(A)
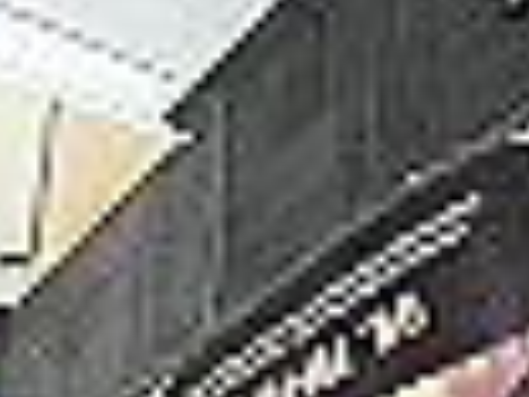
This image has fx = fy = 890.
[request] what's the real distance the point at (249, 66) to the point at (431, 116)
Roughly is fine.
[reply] Around 0.8 metres
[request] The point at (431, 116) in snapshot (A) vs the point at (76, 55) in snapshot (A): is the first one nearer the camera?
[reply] Yes
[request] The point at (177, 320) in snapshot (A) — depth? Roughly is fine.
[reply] Around 2.2 metres
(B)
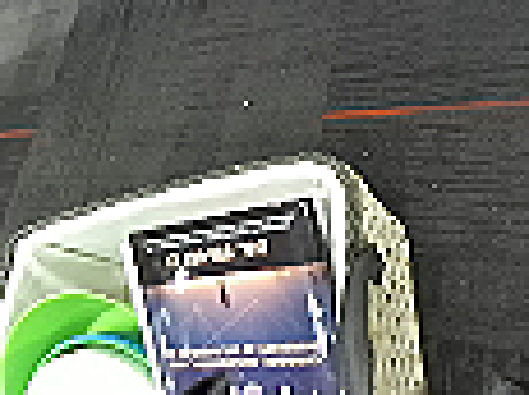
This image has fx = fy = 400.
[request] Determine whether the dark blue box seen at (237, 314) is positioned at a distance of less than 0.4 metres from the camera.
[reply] Yes
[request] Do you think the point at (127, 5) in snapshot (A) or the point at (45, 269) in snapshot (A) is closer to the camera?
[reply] The point at (127, 5) in snapshot (A)
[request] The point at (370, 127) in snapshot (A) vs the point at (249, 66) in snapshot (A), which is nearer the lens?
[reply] The point at (370, 127) in snapshot (A)
